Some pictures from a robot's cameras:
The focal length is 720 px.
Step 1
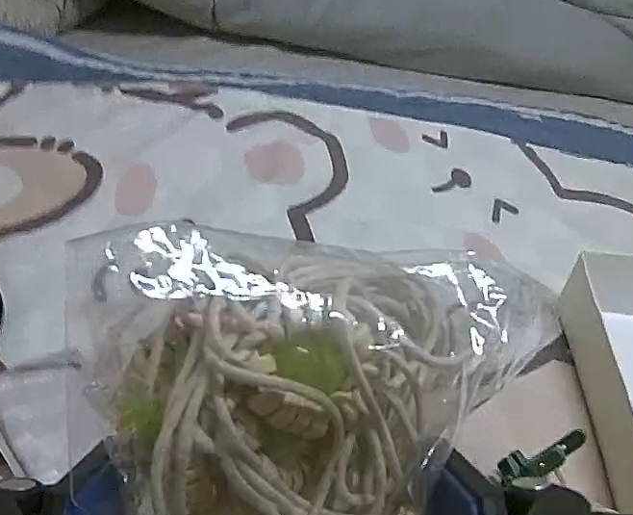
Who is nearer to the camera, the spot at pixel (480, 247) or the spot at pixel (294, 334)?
The spot at pixel (294, 334), I think.

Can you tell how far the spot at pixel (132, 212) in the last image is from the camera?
Approximately 18.9 inches.

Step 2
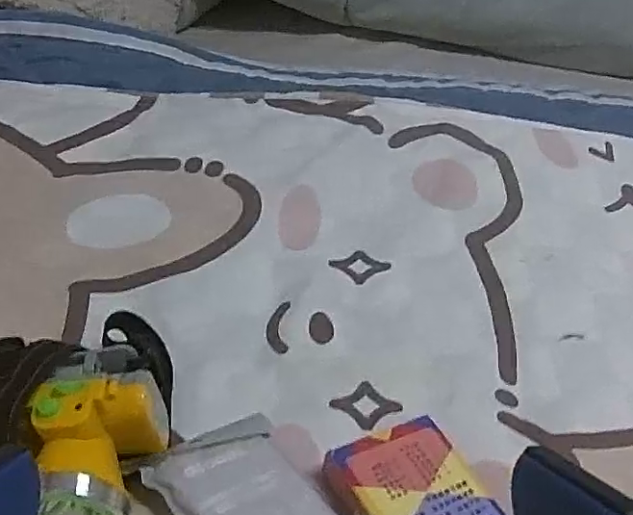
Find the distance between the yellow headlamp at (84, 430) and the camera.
It's roughly 11.4 inches from the lens.

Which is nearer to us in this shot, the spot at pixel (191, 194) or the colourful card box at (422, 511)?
I'd say the colourful card box at (422, 511).

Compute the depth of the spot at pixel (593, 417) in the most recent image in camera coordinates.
Estimated at 14.8 inches.

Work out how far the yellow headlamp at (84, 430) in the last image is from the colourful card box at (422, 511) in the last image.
It comes to 6.0 inches.

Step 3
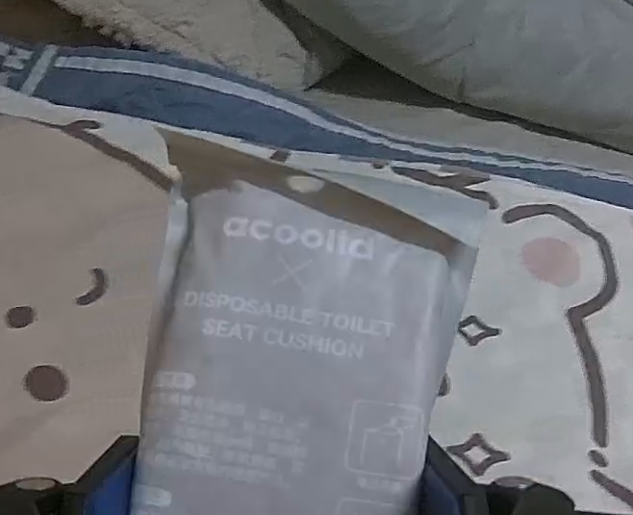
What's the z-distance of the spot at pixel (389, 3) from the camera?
25.2 inches, roughly.

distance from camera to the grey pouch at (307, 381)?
Close to 5.2 inches.

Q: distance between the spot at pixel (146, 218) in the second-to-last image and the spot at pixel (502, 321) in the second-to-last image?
About 9.0 inches apart.

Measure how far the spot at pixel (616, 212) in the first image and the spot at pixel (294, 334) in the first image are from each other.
Looks like 21.5 inches.

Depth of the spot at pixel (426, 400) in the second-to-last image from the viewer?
The spot at pixel (426, 400) in the second-to-last image sits about 14.8 inches away.

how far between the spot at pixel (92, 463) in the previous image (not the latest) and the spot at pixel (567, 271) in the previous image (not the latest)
~12.4 inches

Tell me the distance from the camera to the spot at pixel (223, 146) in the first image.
It's about 21.0 inches away.

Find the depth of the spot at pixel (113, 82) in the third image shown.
The depth is 22.4 inches.

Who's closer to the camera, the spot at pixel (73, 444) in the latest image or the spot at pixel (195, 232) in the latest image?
It's the spot at pixel (195, 232) in the latest image.

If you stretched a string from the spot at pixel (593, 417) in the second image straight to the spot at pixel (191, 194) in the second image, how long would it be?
It's about 11.1 inches.

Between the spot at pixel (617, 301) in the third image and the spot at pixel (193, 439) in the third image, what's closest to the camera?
Should be the spot at pixel (193, 439) in the third image.

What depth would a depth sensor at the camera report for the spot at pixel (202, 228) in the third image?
5.5 inches, roughly.

